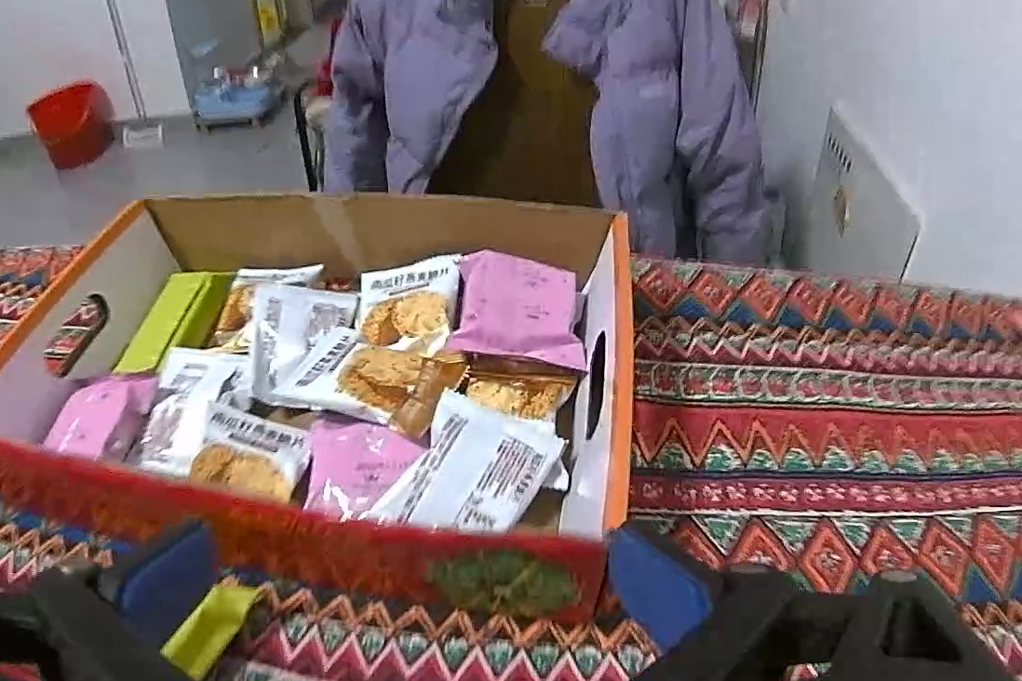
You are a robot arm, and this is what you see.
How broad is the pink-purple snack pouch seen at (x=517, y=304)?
6.3 cm.
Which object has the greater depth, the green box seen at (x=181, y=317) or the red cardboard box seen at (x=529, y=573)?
The green box.
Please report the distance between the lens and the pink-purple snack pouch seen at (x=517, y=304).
38.1 cm.
